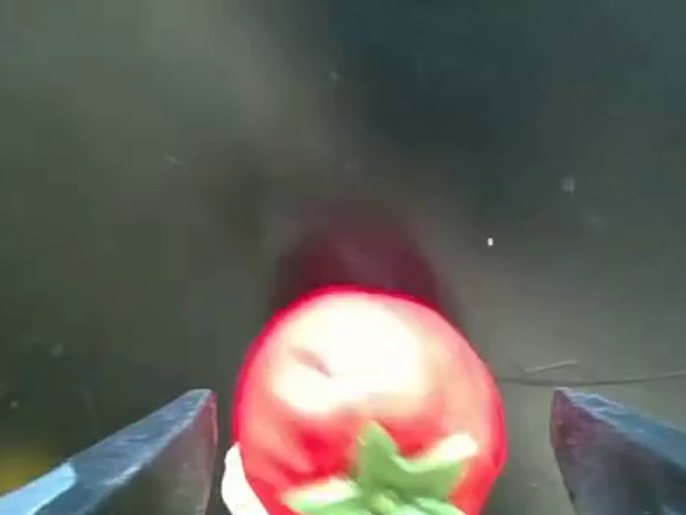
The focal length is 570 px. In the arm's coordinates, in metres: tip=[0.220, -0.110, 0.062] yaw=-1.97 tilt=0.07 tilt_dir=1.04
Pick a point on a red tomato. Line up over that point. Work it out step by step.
Red tomato: at (371, 437)
Going straight down, the gripper lands at: (391, 372)
Offset right in the image ≈ -0.004 m
Offset up in the image ≈ -0.010 m
Image right, in the arm's axes = (cos(yaw), sin(yaw)) = (cos(-1.97), sin(-1.97)) = (-0.389, -0.921)
Image up, in the arm's axes = (-sin(yaw), cos(yaw)) = (0.921, -0.389)
Move = offset right * image right + offset up * image up = -0.004 * (-0.389, -0.921) + (-0.010) * (0.921, -0.389) = (-0.008, 0.008) m
New position = tip + move = (0.220, -0.110) + (-0.008, 0.008) = (0.212, -0.102) m
Length of the move = sqrt((-0.008)^2 + 0.008^2) = 0.011 m
Lined up before the move (within 0.02 m)? 0.011 < 0.02, so yes
